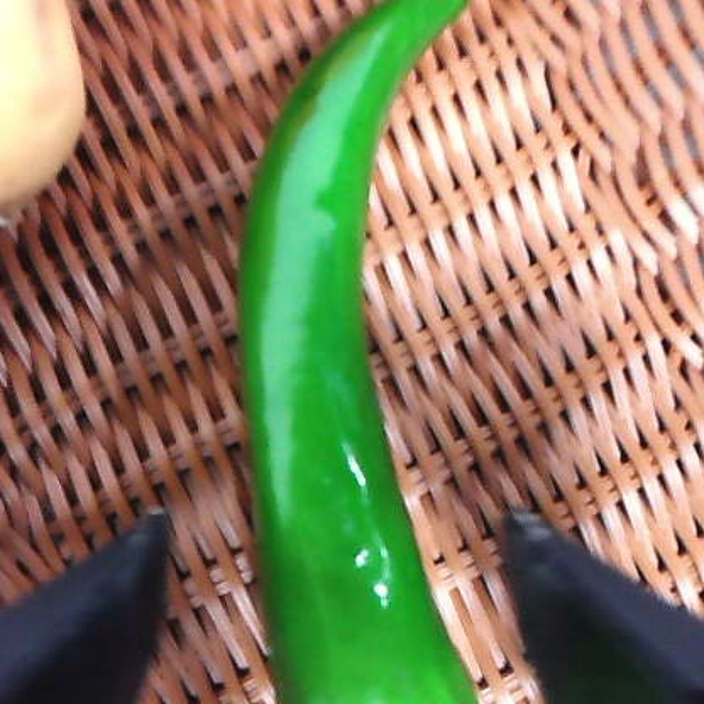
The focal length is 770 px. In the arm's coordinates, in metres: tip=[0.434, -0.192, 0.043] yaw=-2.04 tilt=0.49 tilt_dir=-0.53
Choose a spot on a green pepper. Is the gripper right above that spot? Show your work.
Green pepper: pixel (327, 464)
Going straight down, the gripper lands at: (337, 535)
Error right in the image ~ -0.001 m
Error up in the image ~ 0.012 m
Image right, in the arm's axes = (cos(yaw), sin(yaw)) = (cos(-2.04), sin(-2.04)) = (-0.452, -0.892)
Image up, in the arm's axes = (-sin(yaw), cos(yaw)) = (0.892, -0.452)
Move = error right * image right + error up * image up = -0.001 * (-0.452, -0.892) + 0.012 * (0.892, -0.452) = (0.011, -0.005) m
Goal = tip + move = (0.434, -0.192) + (0.011, -0.005) = (0.445, -0.197) m
Length of the move = sqrt(0.011**2 + (-0.005)**2) = 0.012 m
Lined up (within 0.02 m)? 0.012 < 0.02, so yes
